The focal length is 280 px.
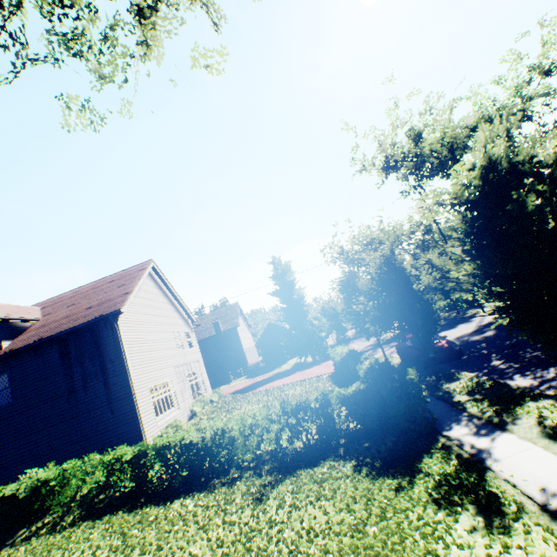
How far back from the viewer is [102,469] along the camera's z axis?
30.9 ft

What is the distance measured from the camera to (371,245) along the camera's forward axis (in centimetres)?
4041

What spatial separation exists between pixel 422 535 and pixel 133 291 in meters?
16.1

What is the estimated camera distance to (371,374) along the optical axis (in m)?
10.1

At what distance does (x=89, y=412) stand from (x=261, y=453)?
9530mm

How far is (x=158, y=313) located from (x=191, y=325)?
5.32 meters

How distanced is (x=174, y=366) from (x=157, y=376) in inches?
96.4

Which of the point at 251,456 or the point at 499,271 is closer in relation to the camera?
the point at 499,271

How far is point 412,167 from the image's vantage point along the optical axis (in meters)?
26.5

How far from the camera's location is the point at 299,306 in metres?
34.4

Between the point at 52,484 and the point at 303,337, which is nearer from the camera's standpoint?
the point at 52,484

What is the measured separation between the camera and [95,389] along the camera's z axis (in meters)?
13.9

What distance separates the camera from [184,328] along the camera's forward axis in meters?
22.5

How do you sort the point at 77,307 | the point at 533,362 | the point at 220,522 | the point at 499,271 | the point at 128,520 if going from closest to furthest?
the point at 499,271
the point at 220,522
the point at 128,520
the point at 533,362
the point at 77,307

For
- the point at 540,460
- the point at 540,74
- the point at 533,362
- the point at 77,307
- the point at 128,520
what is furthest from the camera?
the point at 540,74

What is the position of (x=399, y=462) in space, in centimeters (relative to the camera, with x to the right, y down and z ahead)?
(305, 463, 700)

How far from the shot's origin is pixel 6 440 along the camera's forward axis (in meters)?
13.7

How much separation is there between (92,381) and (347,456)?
1281 cm

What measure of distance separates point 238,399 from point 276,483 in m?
13.1

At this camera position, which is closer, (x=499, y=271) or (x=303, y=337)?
(x=499, y=271)

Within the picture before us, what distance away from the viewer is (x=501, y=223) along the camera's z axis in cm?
532

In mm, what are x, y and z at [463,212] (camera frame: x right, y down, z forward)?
(4062, -1443, 6117)

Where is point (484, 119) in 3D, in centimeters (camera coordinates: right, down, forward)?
(1848, -1426, 2500)
